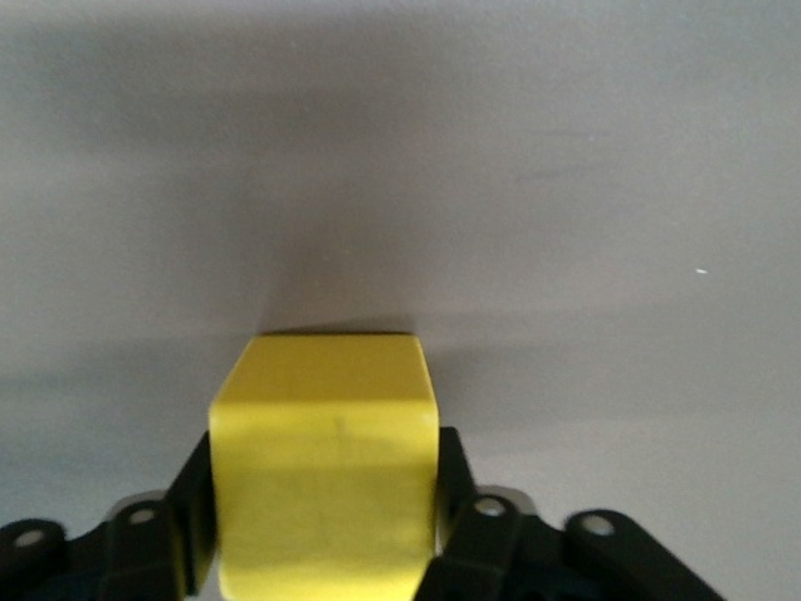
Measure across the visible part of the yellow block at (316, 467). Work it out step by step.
Physical size ≈ 4.7 cm
Edges: (214, 467), (436, 467)
Apparent size = 436 - 214 = 222 px
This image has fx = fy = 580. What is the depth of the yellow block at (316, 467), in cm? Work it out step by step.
Distance = focal length · physical size / apparent size = 580 · 4.7 / 222 = 12.3 cm
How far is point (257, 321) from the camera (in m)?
0.165
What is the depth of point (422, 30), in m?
0.135
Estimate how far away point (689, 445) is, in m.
0.181
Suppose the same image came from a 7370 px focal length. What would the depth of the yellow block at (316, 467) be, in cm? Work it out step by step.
Distance = focal length · physical size / apparent size = 7370 · 4.7 / 222 = 156.0 cm
